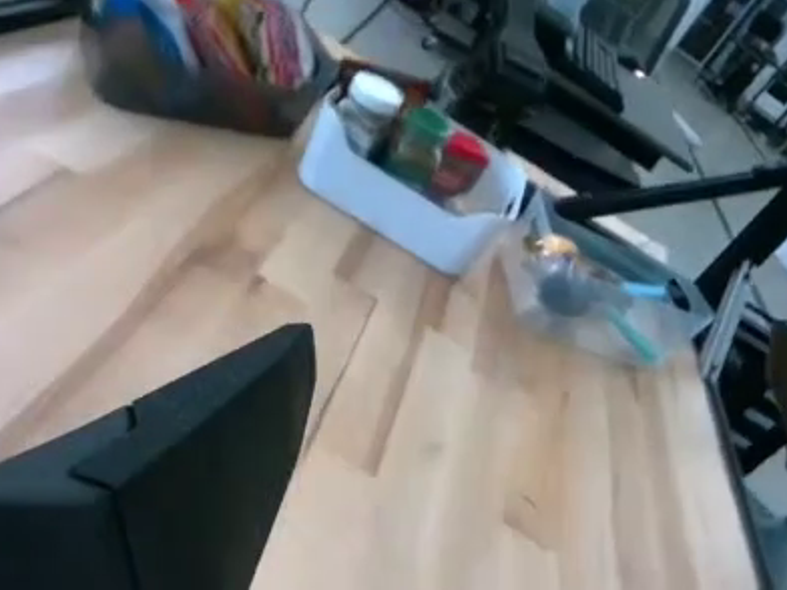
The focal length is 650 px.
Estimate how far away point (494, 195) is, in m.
0.67
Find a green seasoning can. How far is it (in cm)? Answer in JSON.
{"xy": [424, 129], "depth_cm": 54.5}
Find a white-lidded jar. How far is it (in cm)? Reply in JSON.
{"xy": [370, 105], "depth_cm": 54.2}
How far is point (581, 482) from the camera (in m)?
0.48
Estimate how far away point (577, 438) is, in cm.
52.0
